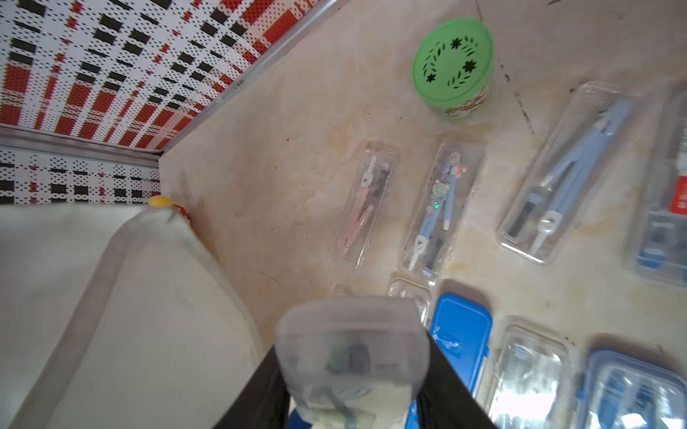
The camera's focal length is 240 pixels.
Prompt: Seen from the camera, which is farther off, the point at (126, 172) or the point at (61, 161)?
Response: point at (126, 172)

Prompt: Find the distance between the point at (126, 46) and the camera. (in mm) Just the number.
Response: 393

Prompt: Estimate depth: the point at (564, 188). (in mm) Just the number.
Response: 203

